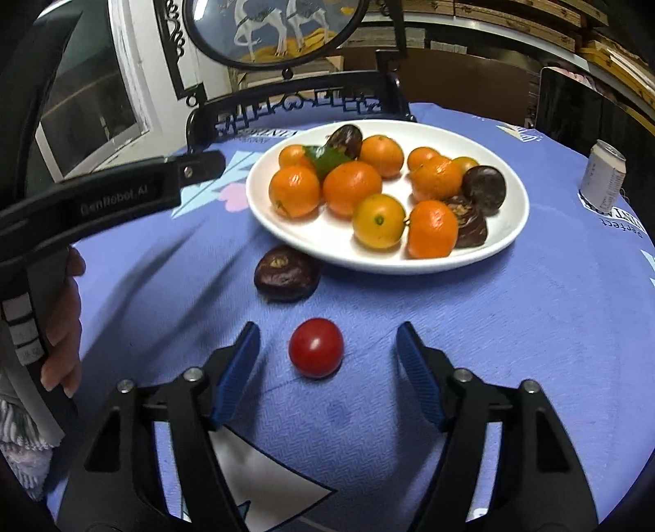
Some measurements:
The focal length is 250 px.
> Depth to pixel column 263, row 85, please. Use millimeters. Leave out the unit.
339
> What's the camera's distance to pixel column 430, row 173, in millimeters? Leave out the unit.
173
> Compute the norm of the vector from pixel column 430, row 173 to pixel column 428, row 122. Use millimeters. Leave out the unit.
277
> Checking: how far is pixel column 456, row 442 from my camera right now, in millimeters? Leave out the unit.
47
